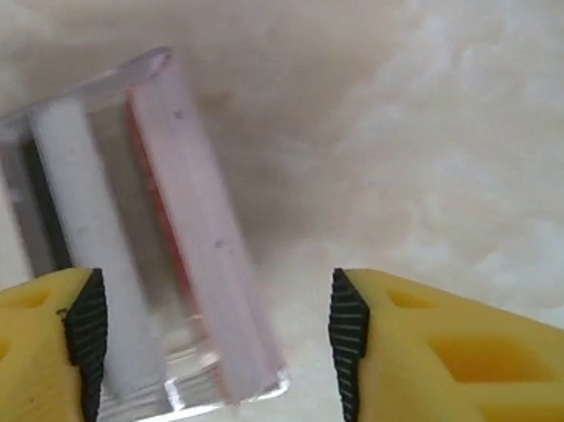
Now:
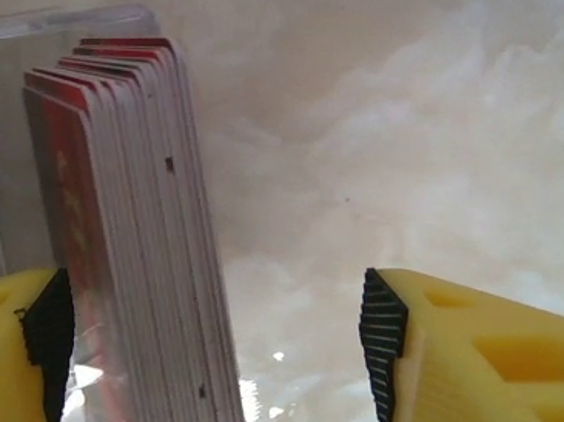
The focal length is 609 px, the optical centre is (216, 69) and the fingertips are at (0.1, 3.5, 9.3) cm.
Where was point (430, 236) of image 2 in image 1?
[447, 202]
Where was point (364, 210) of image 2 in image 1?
[388, 188]
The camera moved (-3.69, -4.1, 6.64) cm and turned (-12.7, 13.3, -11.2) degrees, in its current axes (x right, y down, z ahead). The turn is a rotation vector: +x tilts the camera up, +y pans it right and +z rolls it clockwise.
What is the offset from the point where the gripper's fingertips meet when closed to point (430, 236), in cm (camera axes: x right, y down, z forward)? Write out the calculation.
In image 1: (447, 202)
Lens distortion: small
Corrected for the turn = (447, 202) rotated by (12.7, -13.3, 11.2) degrees = (277, 87)
Parallax in x = 277 - 430 = -153 px
Pixels from centre = 277 - 216 = 61 px
Depth = (focal length * move right - pixels from centre * move ahead) / parallax = (609 * (-3.69) - 61 * 6.64) / (-153) = (-2247.21 - 405.04) / (-153) = -2652.25 / (-153) = 17.3 cm
Right of the camera = (x - centre x) * depth / focal length = (430 - 216) * 17.3 / 609 = 6.1 cm
Down from the camera = (y - centre y) * depth / focal length = (236 - 69) * 17.3 / 609 = 4.7 cm
From the fingertips = (right, down, depth) - fingertips = (6.1, 4.7, 17.3) - (0.1, 3.5, 9.3) = (6.0, 1.2, 8.0) cm
Between the fingers? no
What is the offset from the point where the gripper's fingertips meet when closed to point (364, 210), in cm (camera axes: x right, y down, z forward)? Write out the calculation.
In image 1: (388, 188)
Lens distortion: small
Corrected for the turn = (388, 188) rotated by (12.7, -13.3, 11.2) degrees = (229, 66)
Parallax in y = 66 - 210 = -144 px
Pixels from centre = 66 - 69 = -3 px
Depth = (focal length * move down - pixels from centre * move ahead) / parallax = (609 * (-4.1) - (-3) * 6.64) / (-144) = (-2496.9 - (-19.92)) / (-144) = -2476.98 / (-144) = 17.2 cm
Right of the camera = (x - centre x) * depth / focal length = (364 - 216) * 17.2 / 609 = 4.2 cm
Down from the camera = (y - centre y) * depth / focal length = (210 - 69) * 17.2 / 609 = 4.0 cm
From the fingertips = (right, down, depth) - fingertips = (4.2, 4.0, 17.2) - (0.1, 3.5, 9.3) = (4.1, 0.5, 7.9) cm
Between the fingers? no
